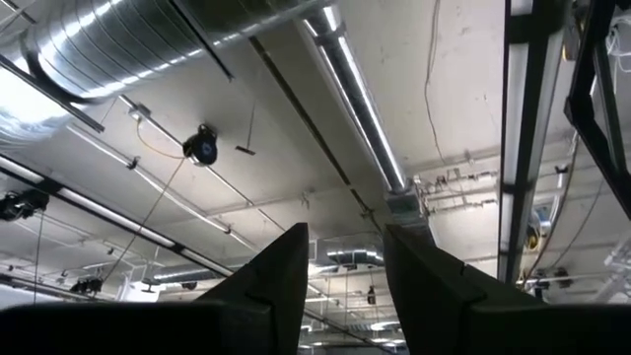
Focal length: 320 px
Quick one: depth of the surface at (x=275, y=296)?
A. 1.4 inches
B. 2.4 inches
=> B
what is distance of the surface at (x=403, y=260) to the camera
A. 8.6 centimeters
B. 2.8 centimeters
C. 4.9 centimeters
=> A
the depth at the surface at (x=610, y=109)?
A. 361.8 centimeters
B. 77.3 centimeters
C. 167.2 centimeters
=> B
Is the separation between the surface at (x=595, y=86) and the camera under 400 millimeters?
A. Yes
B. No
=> B
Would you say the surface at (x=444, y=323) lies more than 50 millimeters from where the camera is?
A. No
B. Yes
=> B
